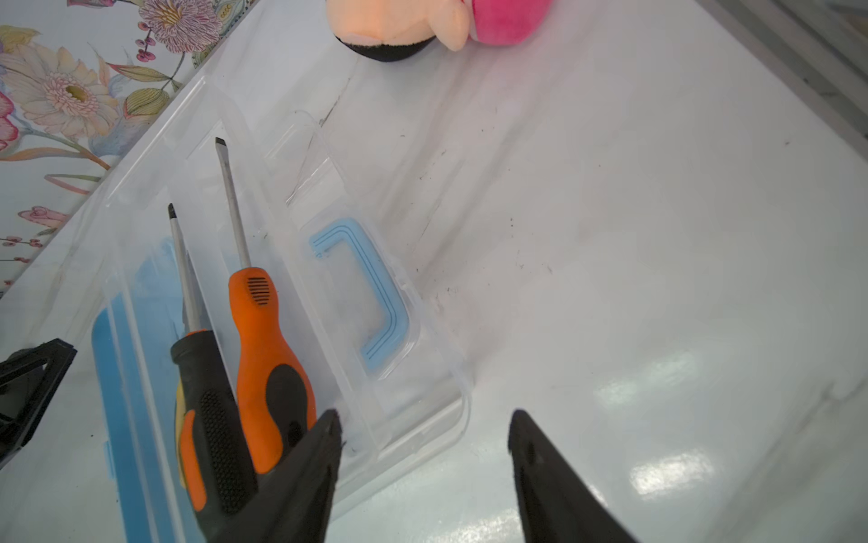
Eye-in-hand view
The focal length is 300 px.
Q: Homework: given the wrist camera view, must the robot's hand move up or down to point directly at the black-and-orange screwdriver at (212,447)?
A: Down.
Q: how far sideways is the blue handle at (345,231) from the tool tip
A: 2.8 inches left.
Q: Does reaching the orange-handled screwdriver at (275,392) mean moving the hand left or right?
A: Left.
